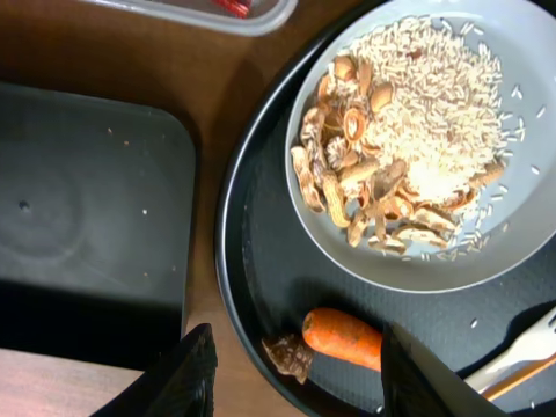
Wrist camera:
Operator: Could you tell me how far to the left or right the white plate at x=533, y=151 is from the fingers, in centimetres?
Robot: 14.9 cm to the right
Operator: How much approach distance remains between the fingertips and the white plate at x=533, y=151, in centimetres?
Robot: approximately 16.1 cm
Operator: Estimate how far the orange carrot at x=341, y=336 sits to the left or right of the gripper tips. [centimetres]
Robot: 3.0 cm to the right
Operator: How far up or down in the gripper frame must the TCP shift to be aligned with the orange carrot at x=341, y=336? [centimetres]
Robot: 13.2 cm down
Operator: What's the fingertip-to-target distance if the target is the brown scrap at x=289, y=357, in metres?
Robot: approximately 0.203 m
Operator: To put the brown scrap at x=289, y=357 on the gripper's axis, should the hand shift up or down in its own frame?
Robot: down
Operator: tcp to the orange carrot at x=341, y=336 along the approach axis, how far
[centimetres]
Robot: approximately 13.4 cm
